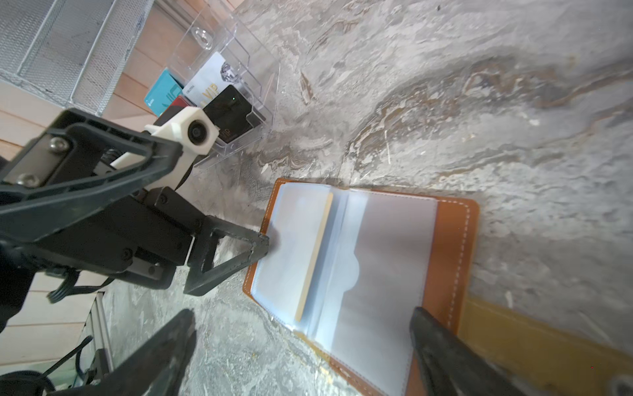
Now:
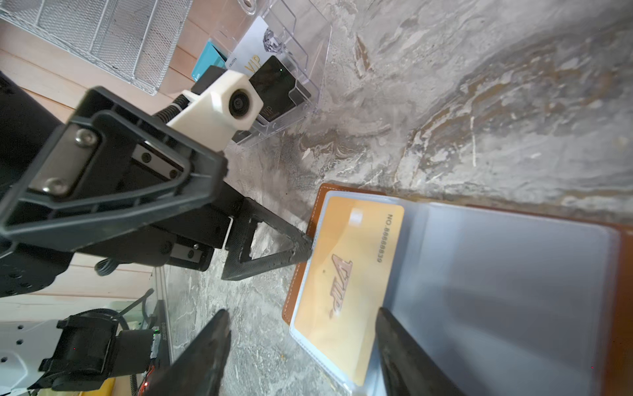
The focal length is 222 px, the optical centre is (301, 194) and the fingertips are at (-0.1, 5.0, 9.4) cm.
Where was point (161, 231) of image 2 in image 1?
[123, 238]
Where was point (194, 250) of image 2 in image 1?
[154, 267]
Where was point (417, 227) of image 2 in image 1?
[341, 207]
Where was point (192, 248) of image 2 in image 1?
[153, 264]
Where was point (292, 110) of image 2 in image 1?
[249, 131]
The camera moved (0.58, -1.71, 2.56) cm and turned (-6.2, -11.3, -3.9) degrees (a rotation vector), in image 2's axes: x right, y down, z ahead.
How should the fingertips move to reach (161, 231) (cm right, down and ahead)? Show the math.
Match in image 1: (123, 238)
Lens distortion: small
Corrected for the turn = (123, 238) rotated by (6.2, 11.3, 3.9) degrees = (186, 200)
Parallax in y = 200 - 231 = -31 px
Pixels from centre = 200 - 194 = 6 px
Depth = (focal length * move down - pixels from centre * move ahead) / parallax = (222 * (-1.71) - 6 * 2.56) / (-31) = (-379.62 - 15.36) / (-31) = -394.98 / (-31) = 12.7 cm
Right of the camera = (x - centre x) * depth / focal length = (161 - 301) * 12.7 / 222 = -8.0 cm
Down from the camera = (y - centre y) * depth / focal length = (231 - 194) * 12.7 / 222 = 2.1 cm
From the fingertips = (right, down, depth) - fingertips = (-8.0, 2.1, 12.7) - (-0.1, 5.0, 9.4) = (-7.9, -2.9, 3.3) cm
Between the fingers? no
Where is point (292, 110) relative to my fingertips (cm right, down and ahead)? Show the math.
Match in image 1: (249, 131)
Lens distortion: small
Corrected for the turn = (249, 131) rotated by (6.2, 11.3, 3.9) degrees = (298, 104)
Parallax in x = 298 - 292 = 6 px, too small to triangulate
Depth by eye ≈ 25.5 cm
Right of the camera ≈ -1.0 cm
Down from the camera ≈ -9.1 cm
From the fingertips = (right, down, depth) - fingertips = (-1.0, -9.1, 25.5) - (-0.1, 5.0, 9.4) = (-0.9, -14.1, 16.1) cm
Between the fingers? no
